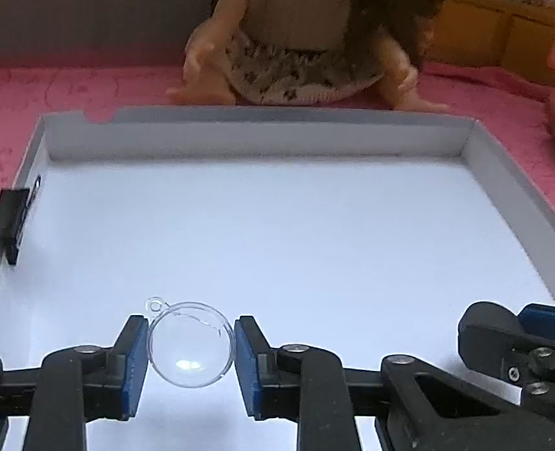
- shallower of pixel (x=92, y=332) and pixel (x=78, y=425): Pixel (x=78, y=425)
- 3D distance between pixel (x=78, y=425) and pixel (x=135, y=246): 171 mm
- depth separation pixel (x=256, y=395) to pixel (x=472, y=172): 224 mm
